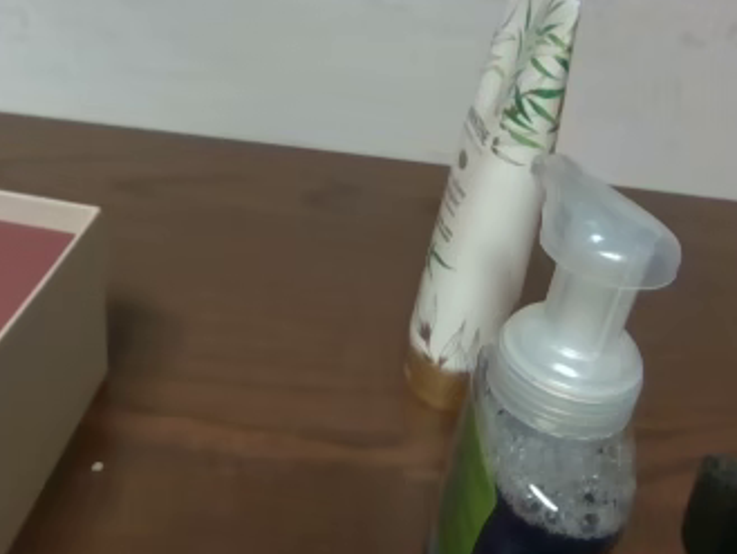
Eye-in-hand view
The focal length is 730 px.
far object the pump bottle at column 545, row 449 vs the point at column 341, row 28 ... the point at column 341, row 28
far object the white leaf-printed tube at column 498, row 158 vs the point at column 36, row 122 ... the point at column 36, row 122
far object the point at column 538, row 474 vs the point at column 579, row 34 ... the point at column 579, row 34
